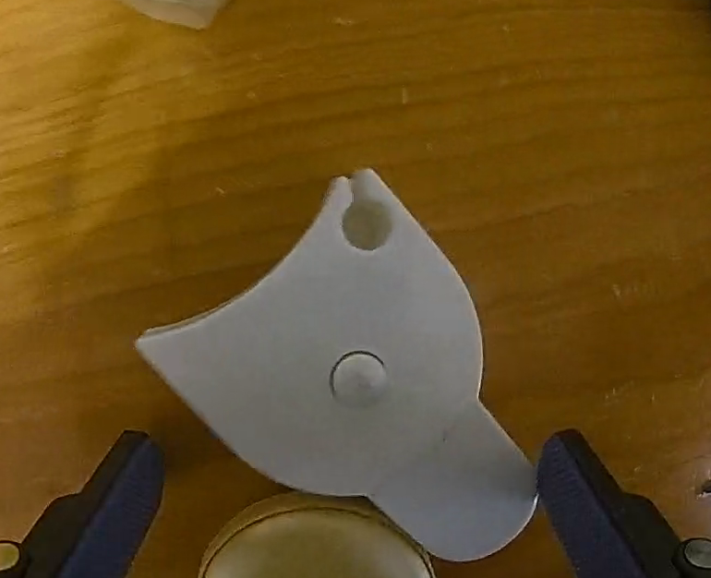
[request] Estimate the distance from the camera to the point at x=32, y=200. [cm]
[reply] 10.7
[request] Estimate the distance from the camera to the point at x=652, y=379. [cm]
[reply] 12.8
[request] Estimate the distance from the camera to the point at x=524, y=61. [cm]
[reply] 11.7
